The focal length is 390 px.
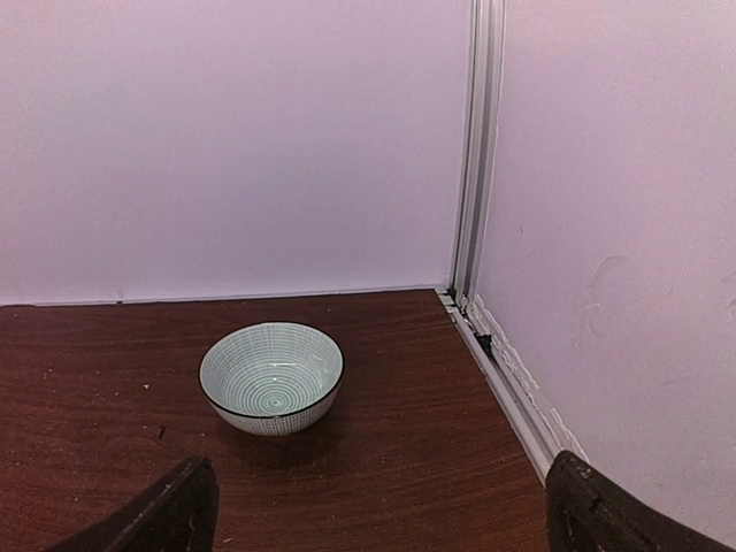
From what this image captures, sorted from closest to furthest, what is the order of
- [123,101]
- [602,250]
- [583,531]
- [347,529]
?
[583,531] → [347,529] → [602,250] → [123,101]

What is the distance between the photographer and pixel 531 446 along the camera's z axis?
28.4cm

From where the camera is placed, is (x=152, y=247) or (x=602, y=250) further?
(x=152, y=247)

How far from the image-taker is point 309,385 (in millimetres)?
306

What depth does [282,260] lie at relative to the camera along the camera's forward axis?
49.3 centimetres

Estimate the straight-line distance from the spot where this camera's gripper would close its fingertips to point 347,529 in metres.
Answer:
0.171

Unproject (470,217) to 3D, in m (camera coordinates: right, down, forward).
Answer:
(0.124, -0.071, 0.487)

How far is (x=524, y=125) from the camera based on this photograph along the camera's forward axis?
14.48 inches

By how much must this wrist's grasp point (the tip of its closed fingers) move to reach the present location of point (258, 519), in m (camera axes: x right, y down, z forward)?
(-0.080, 0.111, 0.127)

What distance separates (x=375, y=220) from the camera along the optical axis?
48.9 centimetres

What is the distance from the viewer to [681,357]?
0.197 metres

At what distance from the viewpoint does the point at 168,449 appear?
262 mm

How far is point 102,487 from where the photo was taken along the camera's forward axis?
0.217 m

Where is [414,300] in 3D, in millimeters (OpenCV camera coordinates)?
(51, 34, 488)

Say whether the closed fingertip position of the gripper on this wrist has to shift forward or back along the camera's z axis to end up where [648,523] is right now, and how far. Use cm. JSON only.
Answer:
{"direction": "back", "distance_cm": 4.1}

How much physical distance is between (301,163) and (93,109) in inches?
11.07

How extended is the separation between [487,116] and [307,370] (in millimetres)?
347

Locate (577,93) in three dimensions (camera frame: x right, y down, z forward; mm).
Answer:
(175, -155, 279)

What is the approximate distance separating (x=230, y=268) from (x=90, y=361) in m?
0.216

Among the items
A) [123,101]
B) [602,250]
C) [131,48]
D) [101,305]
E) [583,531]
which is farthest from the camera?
[101,305]

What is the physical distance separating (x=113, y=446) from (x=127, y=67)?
1.339 ft

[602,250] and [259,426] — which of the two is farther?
[602,250]

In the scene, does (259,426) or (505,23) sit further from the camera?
(505,23)

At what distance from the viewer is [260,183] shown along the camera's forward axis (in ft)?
1.462

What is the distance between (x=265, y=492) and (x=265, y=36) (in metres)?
0.444

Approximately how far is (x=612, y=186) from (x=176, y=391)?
41.4 centimetres

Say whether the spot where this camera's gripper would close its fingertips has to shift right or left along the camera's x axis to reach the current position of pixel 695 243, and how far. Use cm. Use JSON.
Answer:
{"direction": "right", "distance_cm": 19.8}
